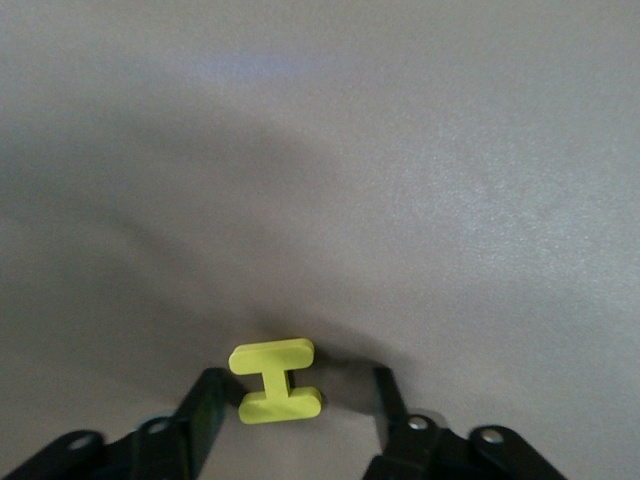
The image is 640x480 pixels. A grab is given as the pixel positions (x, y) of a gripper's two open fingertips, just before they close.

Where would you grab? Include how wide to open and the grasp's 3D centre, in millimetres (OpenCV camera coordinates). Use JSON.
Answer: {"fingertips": [[211, 385], [346, 368]], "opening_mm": 54, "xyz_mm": [-17, 53, 151]}

